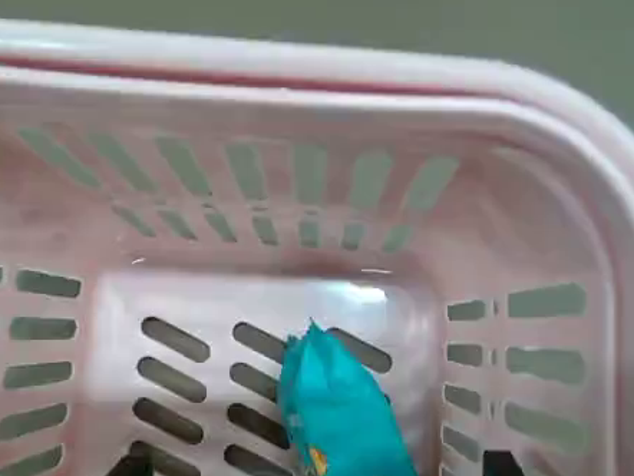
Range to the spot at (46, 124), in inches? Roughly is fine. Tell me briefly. Seen from the camera, the spot at (46, 124) lies at a depth of 5 in.
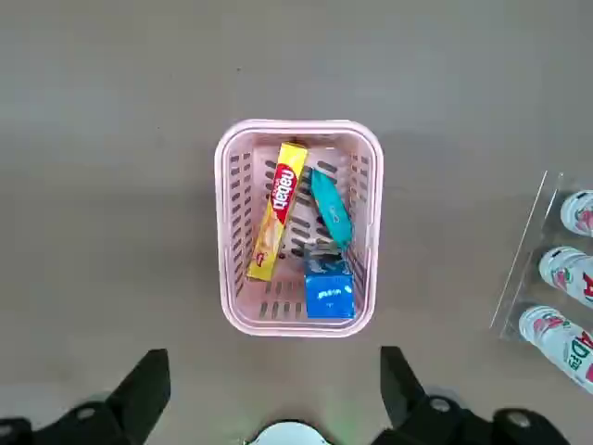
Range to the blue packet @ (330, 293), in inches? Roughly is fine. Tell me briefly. Seen from the camera, the blue packet @ (330, 293) lies at a depth of 17 in.
